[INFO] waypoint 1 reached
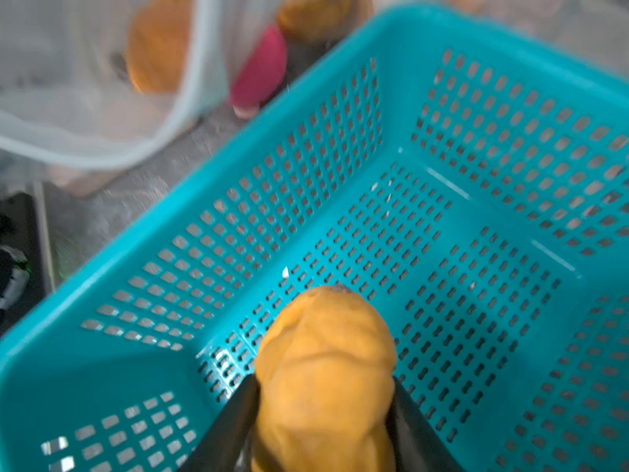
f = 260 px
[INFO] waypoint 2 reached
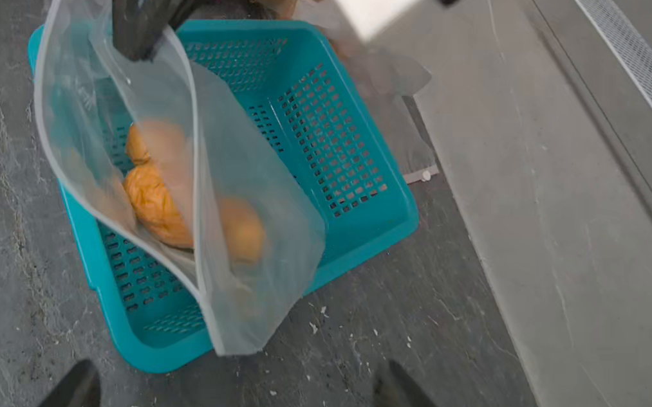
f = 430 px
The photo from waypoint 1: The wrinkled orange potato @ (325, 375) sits 6.9 cm from the camera.
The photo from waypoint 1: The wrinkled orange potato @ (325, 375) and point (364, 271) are 16.0 cm apart.
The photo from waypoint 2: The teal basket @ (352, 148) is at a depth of 51.9 cm.
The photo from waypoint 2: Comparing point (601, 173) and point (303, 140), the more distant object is point (601, 173).
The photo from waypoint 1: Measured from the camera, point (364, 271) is 22.3 cm away.
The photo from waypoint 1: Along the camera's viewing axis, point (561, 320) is 18.5 cm out.
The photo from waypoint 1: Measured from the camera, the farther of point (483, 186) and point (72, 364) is point (483, 186).
